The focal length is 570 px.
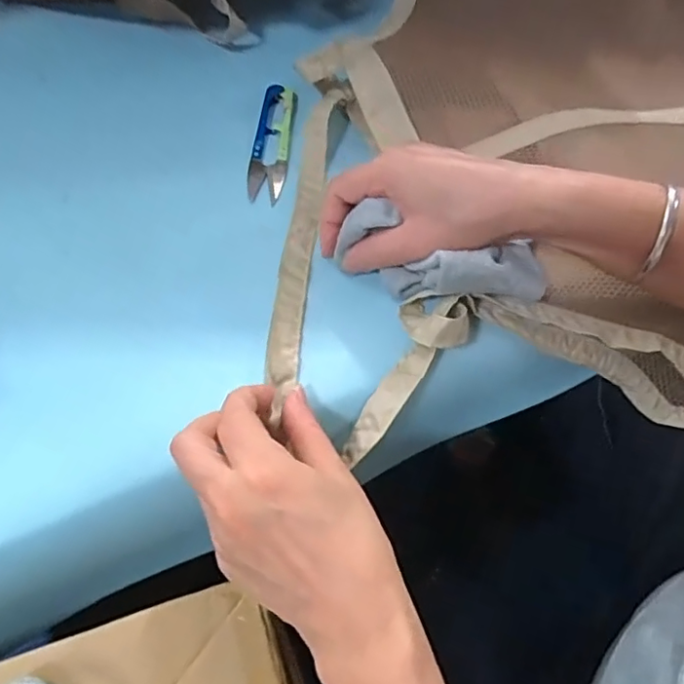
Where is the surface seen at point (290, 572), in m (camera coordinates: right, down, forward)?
(-0.022, 0.101, 0.250)

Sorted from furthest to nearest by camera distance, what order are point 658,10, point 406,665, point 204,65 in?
point 658,10 > point 204,65 > point 406,665

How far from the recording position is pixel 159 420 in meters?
0.335

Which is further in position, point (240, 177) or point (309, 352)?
point (240, 177)

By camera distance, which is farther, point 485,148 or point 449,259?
point 485,148

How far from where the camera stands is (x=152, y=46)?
18.64 inches

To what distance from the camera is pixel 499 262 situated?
33.1cm

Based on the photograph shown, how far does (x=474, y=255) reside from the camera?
32.2cm

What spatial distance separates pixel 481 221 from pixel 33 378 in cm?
27.1

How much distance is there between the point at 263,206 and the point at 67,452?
0.203 metres

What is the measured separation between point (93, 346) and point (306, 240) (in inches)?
5.96

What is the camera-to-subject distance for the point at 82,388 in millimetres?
334

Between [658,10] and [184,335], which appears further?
[658,10]

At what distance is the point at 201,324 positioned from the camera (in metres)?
0.358

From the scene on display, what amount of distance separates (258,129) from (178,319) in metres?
0.177

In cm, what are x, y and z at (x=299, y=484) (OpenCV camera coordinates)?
(-1.9, 6.3, 25.4)

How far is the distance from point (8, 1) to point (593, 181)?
49.0cm

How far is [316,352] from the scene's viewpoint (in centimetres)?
34.7

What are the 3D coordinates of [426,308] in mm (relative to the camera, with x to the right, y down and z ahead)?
(54, -22, 367)

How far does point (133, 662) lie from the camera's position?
28.6 cm

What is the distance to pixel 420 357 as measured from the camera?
0.341m

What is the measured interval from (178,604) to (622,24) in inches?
24.10

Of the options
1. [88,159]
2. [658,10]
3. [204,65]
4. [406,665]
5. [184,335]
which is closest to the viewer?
[406,665]
